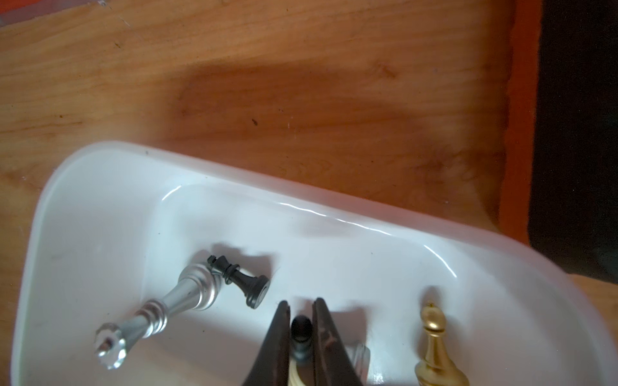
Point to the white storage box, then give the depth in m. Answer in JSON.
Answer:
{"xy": [100, 187], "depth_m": 0.124}

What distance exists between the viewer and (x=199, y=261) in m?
0.164

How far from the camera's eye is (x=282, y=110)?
15.1 cm

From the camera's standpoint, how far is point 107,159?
0.361 feet

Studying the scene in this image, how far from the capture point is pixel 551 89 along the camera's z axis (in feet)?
0.290

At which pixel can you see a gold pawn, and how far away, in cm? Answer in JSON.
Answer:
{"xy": [433, 334], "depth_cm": 12.1}

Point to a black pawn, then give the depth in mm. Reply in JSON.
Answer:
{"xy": [301, 329], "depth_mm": 86}

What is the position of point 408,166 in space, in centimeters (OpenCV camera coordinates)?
(6.6, -1.2, 13.3)

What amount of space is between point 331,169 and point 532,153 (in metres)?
0.095

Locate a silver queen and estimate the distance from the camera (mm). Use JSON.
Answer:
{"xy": [167, 304], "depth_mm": 128}

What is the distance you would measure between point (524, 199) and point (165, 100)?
23.3cm

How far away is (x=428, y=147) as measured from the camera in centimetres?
13.1

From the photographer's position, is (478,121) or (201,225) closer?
(478,121)

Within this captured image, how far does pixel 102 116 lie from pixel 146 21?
0.084 m

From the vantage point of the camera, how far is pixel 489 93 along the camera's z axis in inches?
4.91

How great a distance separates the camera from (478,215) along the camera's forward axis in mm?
125

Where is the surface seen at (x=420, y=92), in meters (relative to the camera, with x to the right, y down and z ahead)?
(0.073, -0.055, 0.134)

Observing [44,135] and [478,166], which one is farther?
[44,135]

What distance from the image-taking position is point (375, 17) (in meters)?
0.141

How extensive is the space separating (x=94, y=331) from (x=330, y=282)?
0.161 m

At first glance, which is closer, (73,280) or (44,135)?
(73,280)
